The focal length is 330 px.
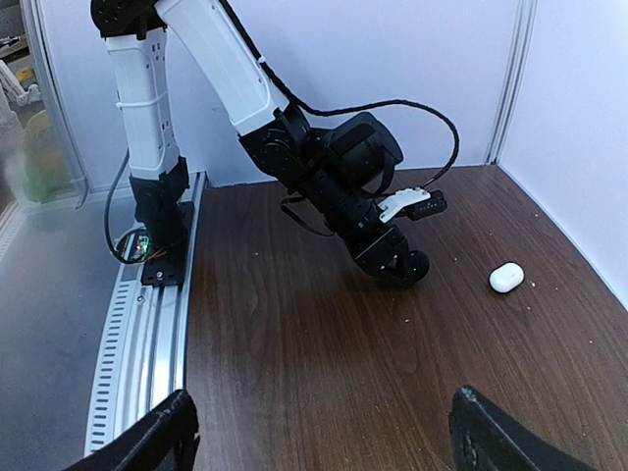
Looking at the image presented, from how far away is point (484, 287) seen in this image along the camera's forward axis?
0.461 metres

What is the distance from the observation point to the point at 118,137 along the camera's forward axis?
58.7 centimetres

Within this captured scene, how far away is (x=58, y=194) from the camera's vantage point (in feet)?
2.091

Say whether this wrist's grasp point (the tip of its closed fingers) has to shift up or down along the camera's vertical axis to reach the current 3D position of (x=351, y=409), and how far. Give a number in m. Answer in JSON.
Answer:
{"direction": "down", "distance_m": 0.140}

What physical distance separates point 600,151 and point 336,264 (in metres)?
0.549

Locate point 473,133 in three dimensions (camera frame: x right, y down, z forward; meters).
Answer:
(0.389, -0.251, 0.753)

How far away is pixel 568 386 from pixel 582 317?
0.453 ft

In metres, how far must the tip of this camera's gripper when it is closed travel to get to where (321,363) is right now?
0.302

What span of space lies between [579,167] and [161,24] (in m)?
0.748

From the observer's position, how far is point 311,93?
620 millimetres

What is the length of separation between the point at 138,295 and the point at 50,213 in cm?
39.9

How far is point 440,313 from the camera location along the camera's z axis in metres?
0.428

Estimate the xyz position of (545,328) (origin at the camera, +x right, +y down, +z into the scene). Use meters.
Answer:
(0.332, 0.139, 0.397)

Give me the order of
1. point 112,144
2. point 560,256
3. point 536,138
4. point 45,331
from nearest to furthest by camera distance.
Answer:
point 45,331 → point 560,256 → point 112,144 → point 536,138

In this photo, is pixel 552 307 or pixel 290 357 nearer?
pixel 290 357

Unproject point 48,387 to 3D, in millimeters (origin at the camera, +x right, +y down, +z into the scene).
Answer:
(-361, 205, 309)

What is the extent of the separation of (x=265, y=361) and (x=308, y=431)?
101 millimetres

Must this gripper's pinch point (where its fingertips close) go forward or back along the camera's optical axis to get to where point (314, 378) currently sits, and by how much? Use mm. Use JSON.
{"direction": "forward", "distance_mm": 270}

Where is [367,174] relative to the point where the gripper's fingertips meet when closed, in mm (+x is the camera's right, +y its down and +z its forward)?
(51, -119, 264)

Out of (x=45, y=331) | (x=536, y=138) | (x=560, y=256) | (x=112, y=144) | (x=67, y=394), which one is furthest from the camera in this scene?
(x=536, y=138)

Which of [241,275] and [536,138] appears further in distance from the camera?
[536,138]

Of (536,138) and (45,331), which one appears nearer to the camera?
(45,331)

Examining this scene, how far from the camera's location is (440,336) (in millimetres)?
401

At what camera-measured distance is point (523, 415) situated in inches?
12.09

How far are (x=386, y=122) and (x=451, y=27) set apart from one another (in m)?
0.259

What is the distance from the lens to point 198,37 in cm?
27.7

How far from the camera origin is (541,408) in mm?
309
